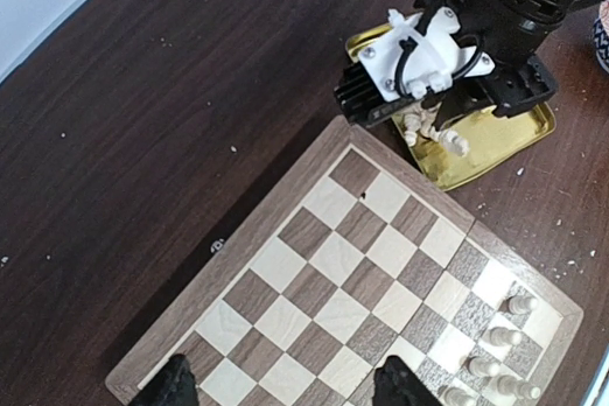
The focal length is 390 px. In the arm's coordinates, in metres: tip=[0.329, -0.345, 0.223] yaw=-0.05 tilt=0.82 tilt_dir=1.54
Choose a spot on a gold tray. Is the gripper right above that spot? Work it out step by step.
Gold tray: at (495, 138)
Going straight down, the gripper lands at: (291, 345)
Error right in the image ~ 0.197 m
Error up in the image ~ 0.176 m
Image right, in the arm's axes = (cos(yaw), sin(yaw)) = (cos(-0.05), sin(-0.05)) = (0.999, -0.050)
Image up, in the arm's axes = (-sin(yaw), cos(yaw)) = (0.050, 0.999)
Move = error right * image right + error up * image up = 0.197 * (0.999, -0.050) + 0.176 * (0.050, 0.999) = (0.206, 0.166) m
Target = tip + move = (0.329, -0.345) + (0.206, 0.166) = (0.535, -0.179) m
Distance to move = sqrt(0.206**2 + 0.166**2) = 0.265 m
Lined up (within 0.02 m)? 0.265 >= 0.02, so no
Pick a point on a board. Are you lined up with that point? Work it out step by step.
Board: at (357, 266)
Going straight down, the gripper lands at: (291, 345)
Error right in the image ~ 0.049 m
Error up in the image ~ 0.058 m
Image right, in the arm's axes = (cos(yaw), sin(yaw)) = (cos(-0.05), sin(-0.05)) = (0.999, -0.050)
Image up, in the arm's axes = (-sin(yaw), cos(yaw)) = (0.050, 0.999)
Move = error right * image right + error up * image up = 0.049 * (0.999, -0.050) + 0.058 * (0.050, 0.999) = (0.052, 0.055) m
Target = tip + move = (0.329, -0.345) + (0.052, 0.055) = (0.381, -0.290) m
Distance to move = sqrt(0.052**2 + 0.055**2) = 0.076 m
Lined up (within 0.02 m)? 0.076 >= 0.02, so no
